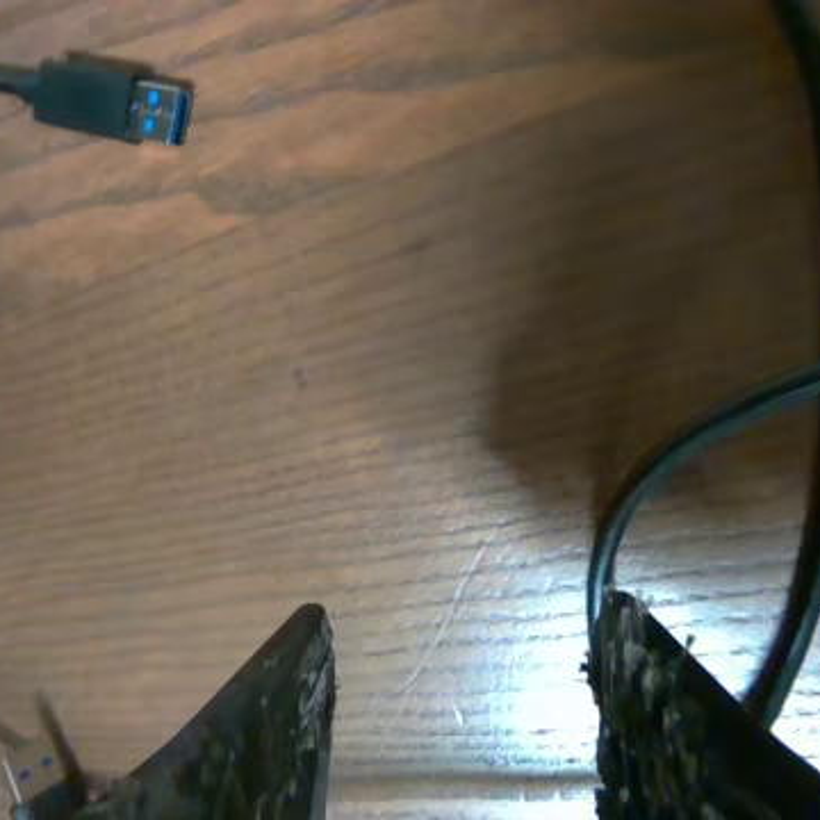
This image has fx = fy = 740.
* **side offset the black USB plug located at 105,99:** left: 3.1 inches
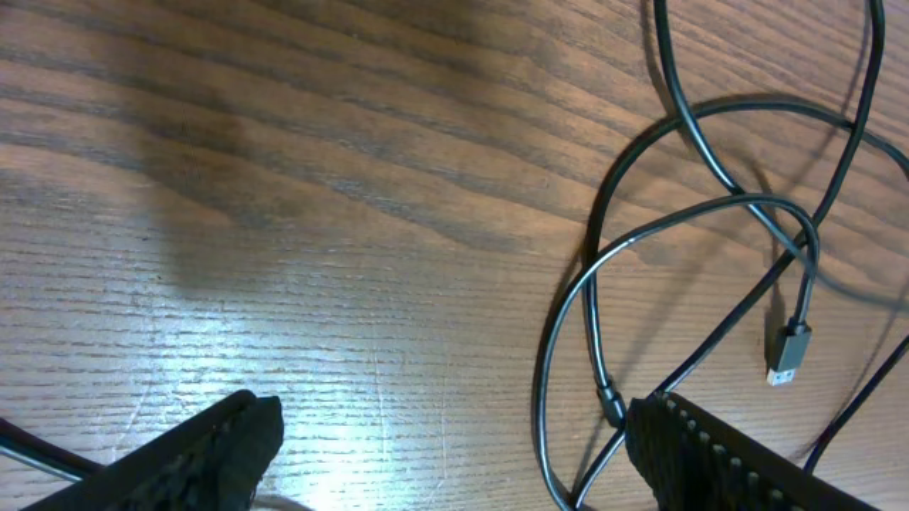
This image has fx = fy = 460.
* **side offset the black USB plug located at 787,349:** right: 7.0 inches
